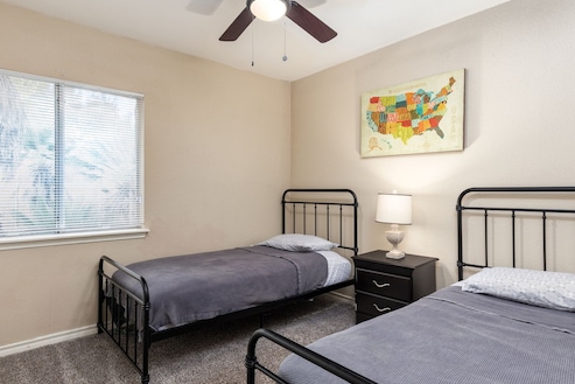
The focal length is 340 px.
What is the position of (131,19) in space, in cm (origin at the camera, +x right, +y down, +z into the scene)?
(-124, -136, 262)

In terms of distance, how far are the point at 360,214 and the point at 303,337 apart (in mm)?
1386

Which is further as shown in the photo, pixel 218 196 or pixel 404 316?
pixel 218 196

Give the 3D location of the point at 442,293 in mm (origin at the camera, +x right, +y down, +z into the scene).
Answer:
(961, 634, 2139)

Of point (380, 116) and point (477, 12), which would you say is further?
point (380, 116)

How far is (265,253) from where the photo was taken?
3213mm

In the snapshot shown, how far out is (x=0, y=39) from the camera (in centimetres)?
233

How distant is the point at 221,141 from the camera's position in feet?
11.8

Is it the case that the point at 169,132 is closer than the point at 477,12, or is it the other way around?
the point at 477,12

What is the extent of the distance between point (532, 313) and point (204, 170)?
9.29 feet

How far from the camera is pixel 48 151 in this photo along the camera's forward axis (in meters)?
2.52

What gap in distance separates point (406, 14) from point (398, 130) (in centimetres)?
94

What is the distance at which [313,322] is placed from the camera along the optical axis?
302 centimetres

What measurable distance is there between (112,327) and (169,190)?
1.27 metres

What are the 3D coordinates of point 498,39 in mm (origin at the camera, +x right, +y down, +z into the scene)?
(1538, -1117, 2560)

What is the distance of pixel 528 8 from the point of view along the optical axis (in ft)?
7.96

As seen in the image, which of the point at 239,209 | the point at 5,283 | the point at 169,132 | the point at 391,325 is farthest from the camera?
the point at 239,209

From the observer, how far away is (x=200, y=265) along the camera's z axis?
271 cm

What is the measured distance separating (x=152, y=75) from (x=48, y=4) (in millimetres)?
889

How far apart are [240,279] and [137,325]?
2.48ft

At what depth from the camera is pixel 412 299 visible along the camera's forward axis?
2.57 metres

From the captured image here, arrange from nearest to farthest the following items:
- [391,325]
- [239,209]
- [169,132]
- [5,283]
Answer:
[391,325], [5,283], [169,132], [239,209]

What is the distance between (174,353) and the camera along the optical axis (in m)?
2.40
